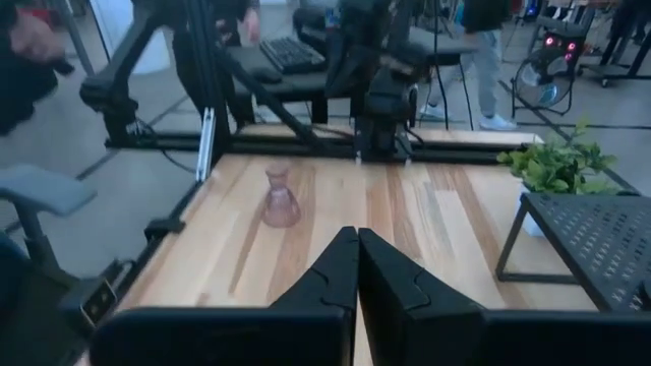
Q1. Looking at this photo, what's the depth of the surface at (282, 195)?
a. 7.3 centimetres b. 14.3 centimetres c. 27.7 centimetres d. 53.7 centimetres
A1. d

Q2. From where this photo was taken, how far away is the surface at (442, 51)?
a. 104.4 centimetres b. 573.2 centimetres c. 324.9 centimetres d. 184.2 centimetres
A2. a

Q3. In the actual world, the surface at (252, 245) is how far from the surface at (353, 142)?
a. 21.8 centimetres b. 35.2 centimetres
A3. b

